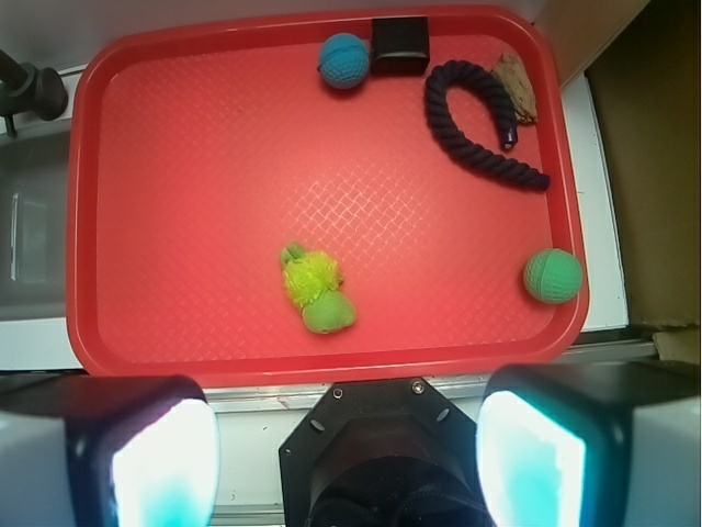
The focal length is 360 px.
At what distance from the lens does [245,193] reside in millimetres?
303

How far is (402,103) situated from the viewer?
30.5 centimetres

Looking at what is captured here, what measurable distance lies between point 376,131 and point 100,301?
0.905ft

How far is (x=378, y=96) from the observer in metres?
0.307

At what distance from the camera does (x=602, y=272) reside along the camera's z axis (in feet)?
0.957

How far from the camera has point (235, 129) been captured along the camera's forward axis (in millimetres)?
309

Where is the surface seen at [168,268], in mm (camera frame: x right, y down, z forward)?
(-138, 0, 300)

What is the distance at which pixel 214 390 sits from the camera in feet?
0.946

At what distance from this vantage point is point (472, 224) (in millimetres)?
293

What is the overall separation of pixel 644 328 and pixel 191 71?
0.449 m

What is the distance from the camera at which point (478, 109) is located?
0.304 metres

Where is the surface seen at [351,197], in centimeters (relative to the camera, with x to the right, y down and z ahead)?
(1.5, -5.9, 29.9)

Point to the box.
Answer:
[398, 47]

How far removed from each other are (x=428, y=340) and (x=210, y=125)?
0.259 m

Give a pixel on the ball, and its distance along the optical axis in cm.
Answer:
(344, 60), 28.6 cm

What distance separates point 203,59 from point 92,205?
163mm
